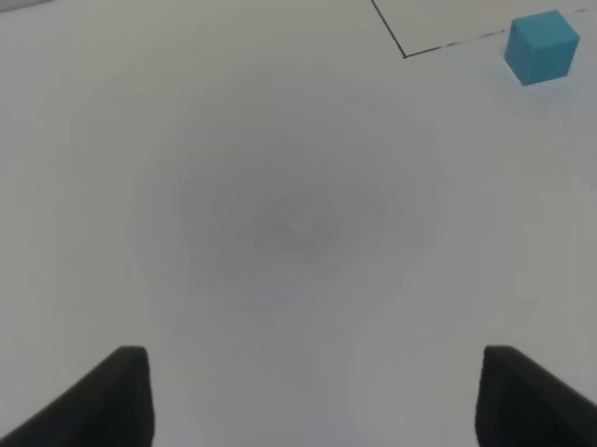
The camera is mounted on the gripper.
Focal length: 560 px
To line up with the teal-blue cube at x=542, y=41, the gripper must shift right.
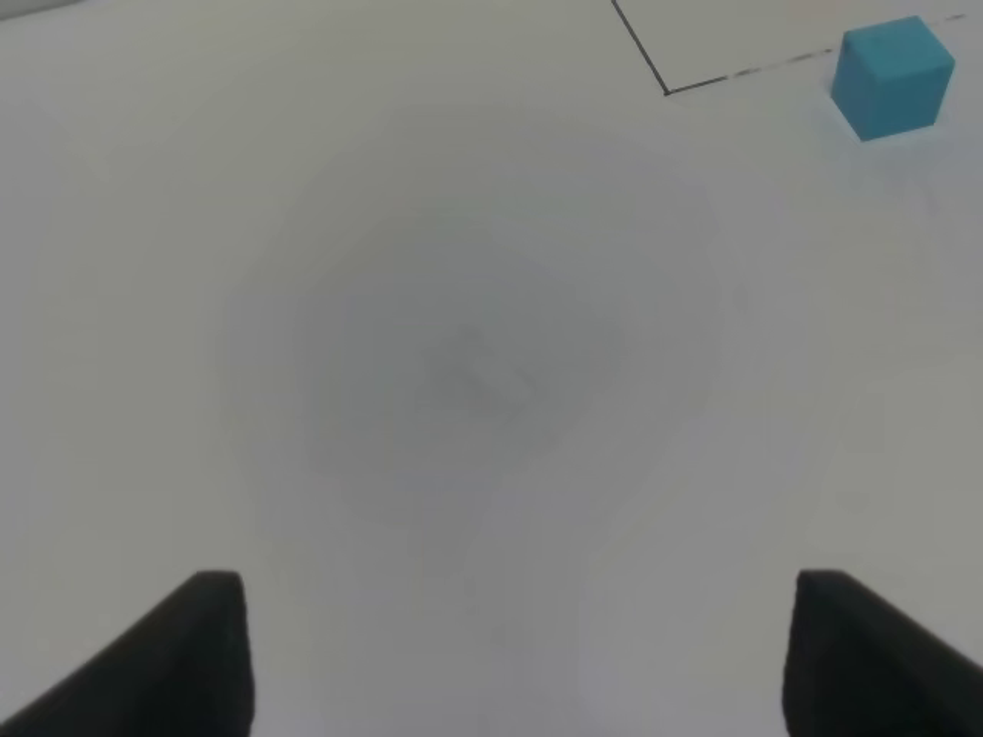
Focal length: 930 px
To line up with the teal-blue cube at x=896, y=68, the gripper must shift right.
